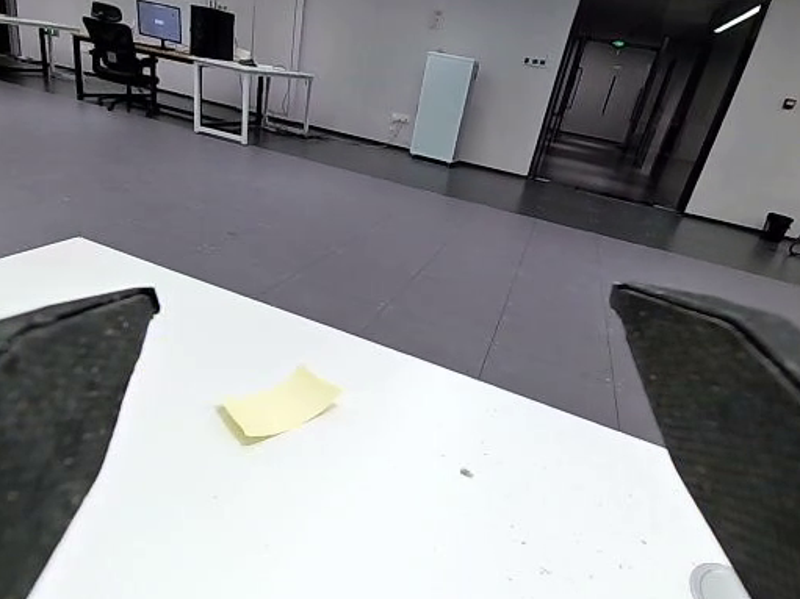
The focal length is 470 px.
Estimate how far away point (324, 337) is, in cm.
52.0
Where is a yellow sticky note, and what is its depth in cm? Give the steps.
Position in the image: (281, 402)
Opposite edges: (237, 425), (329, 382)
Apparent size = √((329 - 237)² + (425 - 382)²) = 102 px
Actual size ≈ 9.0 cm
Distance from the camera = focal length × actual size / apparent size = 470 × 9.0 / 102 = 41.5 cm
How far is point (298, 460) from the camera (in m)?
0.36
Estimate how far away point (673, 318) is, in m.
0.08
